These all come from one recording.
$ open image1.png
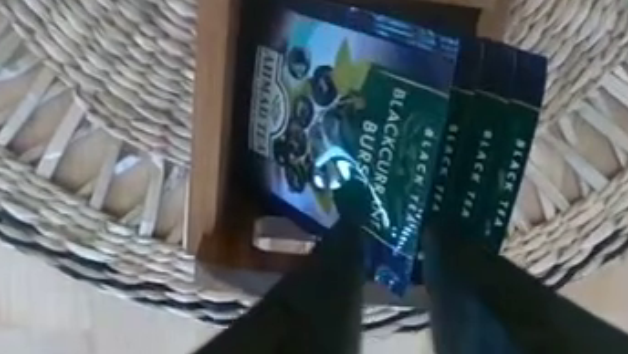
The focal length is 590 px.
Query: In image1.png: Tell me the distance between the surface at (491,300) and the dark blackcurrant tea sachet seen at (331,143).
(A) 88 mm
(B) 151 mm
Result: A
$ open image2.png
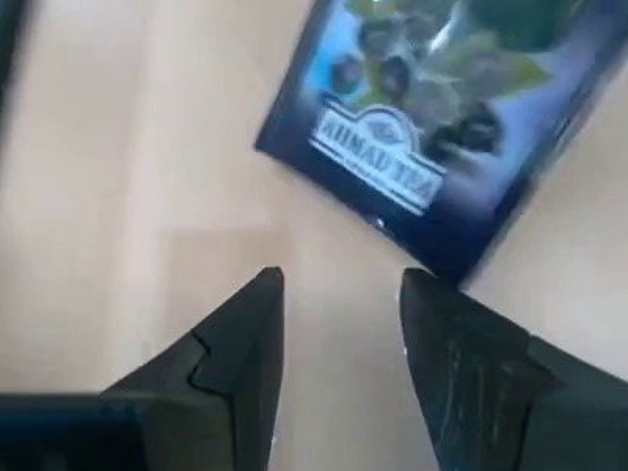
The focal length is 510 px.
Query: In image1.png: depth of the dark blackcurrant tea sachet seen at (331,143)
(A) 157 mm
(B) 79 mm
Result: A
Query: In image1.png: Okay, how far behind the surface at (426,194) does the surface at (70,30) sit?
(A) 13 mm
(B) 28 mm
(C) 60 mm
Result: C
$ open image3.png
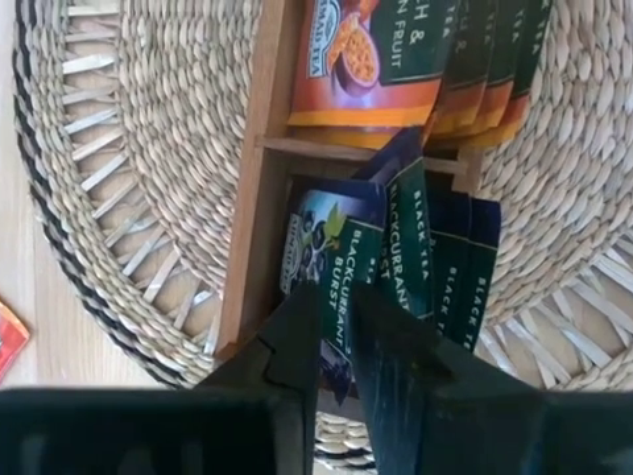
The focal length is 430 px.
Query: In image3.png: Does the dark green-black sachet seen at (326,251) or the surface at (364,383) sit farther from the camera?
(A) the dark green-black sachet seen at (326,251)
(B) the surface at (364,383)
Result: A
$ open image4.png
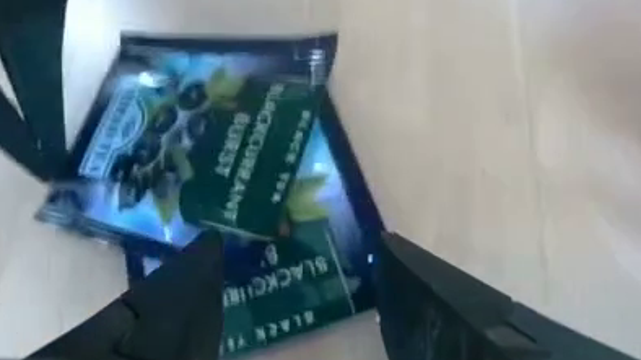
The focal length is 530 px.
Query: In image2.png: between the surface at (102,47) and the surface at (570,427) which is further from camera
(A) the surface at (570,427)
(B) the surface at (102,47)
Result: B
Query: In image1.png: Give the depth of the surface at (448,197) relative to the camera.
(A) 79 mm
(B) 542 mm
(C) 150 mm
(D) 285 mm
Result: C
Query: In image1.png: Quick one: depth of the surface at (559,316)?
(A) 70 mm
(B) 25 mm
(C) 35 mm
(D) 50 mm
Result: A
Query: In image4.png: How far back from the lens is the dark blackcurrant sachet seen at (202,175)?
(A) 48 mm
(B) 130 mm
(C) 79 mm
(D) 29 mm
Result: B
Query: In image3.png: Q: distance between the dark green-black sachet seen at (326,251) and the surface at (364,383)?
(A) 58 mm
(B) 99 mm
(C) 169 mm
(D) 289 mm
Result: A
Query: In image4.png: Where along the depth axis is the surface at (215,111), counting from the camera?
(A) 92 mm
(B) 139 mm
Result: B
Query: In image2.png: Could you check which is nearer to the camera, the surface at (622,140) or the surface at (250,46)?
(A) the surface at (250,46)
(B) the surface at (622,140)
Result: B
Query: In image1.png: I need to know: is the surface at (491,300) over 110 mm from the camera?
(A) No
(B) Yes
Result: A
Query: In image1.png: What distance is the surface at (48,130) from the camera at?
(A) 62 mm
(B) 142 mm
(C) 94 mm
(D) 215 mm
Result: D
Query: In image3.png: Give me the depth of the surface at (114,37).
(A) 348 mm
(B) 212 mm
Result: B
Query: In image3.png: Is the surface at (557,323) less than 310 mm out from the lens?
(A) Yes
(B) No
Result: A
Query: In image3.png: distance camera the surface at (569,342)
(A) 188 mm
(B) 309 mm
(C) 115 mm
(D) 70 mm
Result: A
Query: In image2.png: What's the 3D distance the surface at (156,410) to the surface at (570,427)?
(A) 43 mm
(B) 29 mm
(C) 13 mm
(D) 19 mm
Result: A
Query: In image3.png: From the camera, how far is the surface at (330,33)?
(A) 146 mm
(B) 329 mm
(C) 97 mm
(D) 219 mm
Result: A
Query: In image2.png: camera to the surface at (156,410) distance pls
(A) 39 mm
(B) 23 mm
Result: A
